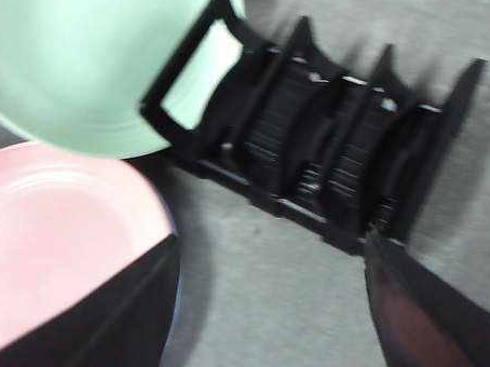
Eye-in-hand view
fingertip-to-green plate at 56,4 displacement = Left by 139 millimeters, then up by 35 millimeters, then forward by 222 millimeters.
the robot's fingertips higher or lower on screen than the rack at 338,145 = Lower.
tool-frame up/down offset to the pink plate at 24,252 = Down by 133 millimeters.
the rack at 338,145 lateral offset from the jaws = Right by 37 millimeters.
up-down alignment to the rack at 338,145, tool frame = Down by 30 millimeters.
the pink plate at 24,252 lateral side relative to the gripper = Left.
